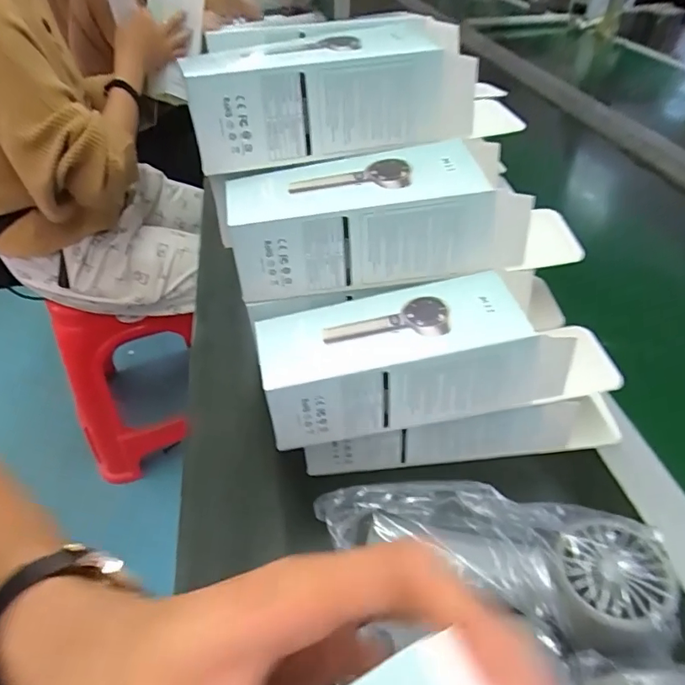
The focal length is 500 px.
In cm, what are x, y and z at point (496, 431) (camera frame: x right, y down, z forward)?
(10.5, 6.1, 34.0)

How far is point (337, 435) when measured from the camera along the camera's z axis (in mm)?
309

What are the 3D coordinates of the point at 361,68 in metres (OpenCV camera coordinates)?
(0.012, -0.173, 0.315)

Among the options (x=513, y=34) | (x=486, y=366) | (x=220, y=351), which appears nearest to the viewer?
(x=486, y=366)

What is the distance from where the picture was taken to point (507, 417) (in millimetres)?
333

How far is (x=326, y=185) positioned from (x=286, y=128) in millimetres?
45

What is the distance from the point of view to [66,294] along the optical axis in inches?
35.38

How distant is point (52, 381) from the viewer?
185.7 cm

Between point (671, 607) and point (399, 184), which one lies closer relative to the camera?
point (671, 607)

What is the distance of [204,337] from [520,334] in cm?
33.9

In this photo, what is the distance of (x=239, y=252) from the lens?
0.986 ft

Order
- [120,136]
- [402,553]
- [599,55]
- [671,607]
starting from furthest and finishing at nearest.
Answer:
[599,55]
[120,136]
[671,607]
[402,553]

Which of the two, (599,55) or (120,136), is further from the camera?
(599,55)

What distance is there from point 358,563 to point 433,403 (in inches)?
7.14

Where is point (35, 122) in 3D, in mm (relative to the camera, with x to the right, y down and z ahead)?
(-420, -301, 683)

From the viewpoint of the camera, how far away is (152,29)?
820 mm

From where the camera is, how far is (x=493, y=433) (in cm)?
34.3

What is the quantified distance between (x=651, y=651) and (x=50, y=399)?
6.750 feet

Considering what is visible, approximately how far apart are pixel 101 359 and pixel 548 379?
3.196 ft

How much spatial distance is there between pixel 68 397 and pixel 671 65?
92.38 inches

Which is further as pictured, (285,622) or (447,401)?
(447,401)

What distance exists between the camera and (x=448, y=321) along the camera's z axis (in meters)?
0.30

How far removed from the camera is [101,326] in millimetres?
992
